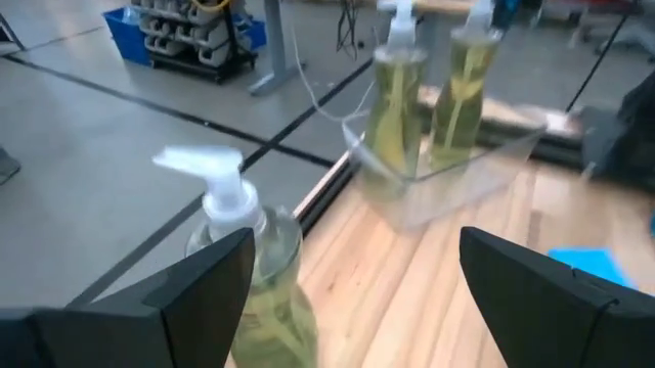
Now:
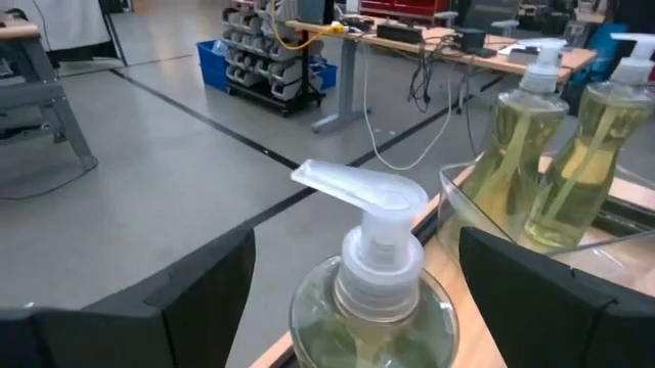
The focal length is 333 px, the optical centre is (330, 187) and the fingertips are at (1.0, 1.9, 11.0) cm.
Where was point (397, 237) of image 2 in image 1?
[235, 188]
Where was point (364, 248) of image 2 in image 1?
[216, 202]
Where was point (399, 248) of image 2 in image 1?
[238, 194]
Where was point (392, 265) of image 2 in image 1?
[237, 206]
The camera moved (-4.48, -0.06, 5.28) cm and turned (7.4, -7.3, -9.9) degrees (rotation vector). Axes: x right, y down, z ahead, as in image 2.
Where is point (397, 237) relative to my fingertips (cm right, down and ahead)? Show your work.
Match in image 1: (235, 188)
Lens distortion: small
Without the rotation = (235, 188) rotated by (-7.4, 7.3, 9.9) degrees = (276, 218)
Parallax in x = 276 − 397 = -121 px
Pixels from centre = 276 − 330 = -54 px
Depth = (focal length × move right − pixels from centre × move ahead) ÷ parallax = (333 × (-4.48) − (-54) × 5.28) ÷ (-121) = (-1491.84 − (-285.12)) ÷ (-121) = -1206.72 ÷ (-121) = 10.0 cm
Right of the camera = (x − centre x) × depth ÷ focal length = (397 − 330) × 10.0 ÷ 333 = 2.0 cm
Down from the camera = (y − centre y) × depth ÷ focal length = (237 − 187) × 10.0 ÷ 333 = 1.5 cm
From the fingertips = (right, down, depth) − fingertips = (2.0, 1.5, 10.0) − (1.0, 1.9, 11.0) = (1.0, -0.4, -1.0) cm
Would closing now pinch that exact spot? yes
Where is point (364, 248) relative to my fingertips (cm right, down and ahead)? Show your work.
Match in image 1: (216, 202)
Lens distortion: small
Without the rotation = (216, 202) rotated by (-7.4, 7.3, 9.9) degrees = (256, 228)
Parallax in x = 256 − 364 = -108 px
Pixels from centre = 256 − 330 = -74 px
Depth = (focal length × move right − pixels from centre × move ahead) ÷ parallax = (333 × (-4.48) − (-74) × 5.28) ÷ (-108) = (-1491.84 − (-390.72)) ÷ (-108) = -1101.12 ÷ (-108) = 10.2 cm
Right of the camera = (x − centre x) × depth ÷ focal length = (364 − 330) × 10.2 ÷ 333 = 1.0 cm
Down from the camera = (y − centre y) × depth ÷ focal length = (248 − 187) × 10.2 ÷ 333 = 1.9 cm
From the fingertips = (right, down, depth) − fingertips = (1.0, 1.9, 10.2) − (1.0, 1.9, 11.0) = (0.0, 0.0, -0.8) cm
Would closing now pinch that exact spot? yes
